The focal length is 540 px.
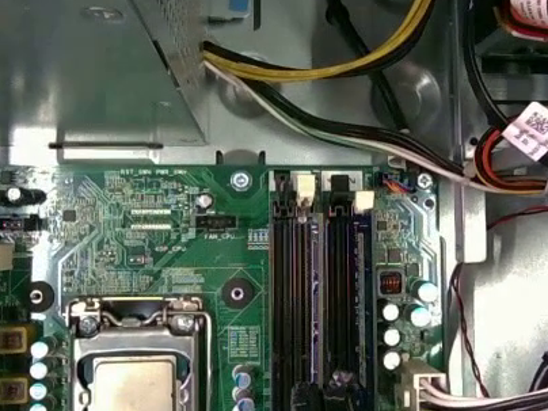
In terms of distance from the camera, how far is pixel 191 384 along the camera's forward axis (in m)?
0.200

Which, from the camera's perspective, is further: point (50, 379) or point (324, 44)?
point (324, 44)

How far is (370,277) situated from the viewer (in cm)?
19.6

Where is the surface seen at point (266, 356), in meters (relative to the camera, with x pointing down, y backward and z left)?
(0.058, -0.208, 0.003)

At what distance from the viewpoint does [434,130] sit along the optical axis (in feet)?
0.732

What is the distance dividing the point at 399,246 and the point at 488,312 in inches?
2.17

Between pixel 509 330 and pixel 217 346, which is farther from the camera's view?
pixel 509 330

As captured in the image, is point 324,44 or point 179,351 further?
point 324,44

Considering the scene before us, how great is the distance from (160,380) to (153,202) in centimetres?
6.6

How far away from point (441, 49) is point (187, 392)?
172 millimetres

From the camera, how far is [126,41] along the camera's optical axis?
0.094 metres

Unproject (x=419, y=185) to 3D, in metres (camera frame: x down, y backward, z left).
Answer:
(-0.008, -0.211, -0.058)

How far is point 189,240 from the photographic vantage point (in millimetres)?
207

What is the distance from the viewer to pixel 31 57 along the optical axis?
10.3 centimetres

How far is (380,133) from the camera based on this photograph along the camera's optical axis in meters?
0.209

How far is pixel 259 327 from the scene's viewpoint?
207 mm

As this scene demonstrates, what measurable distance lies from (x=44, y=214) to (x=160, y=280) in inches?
1.99

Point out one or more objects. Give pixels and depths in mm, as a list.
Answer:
- silver processor (130, 396): 198 mm
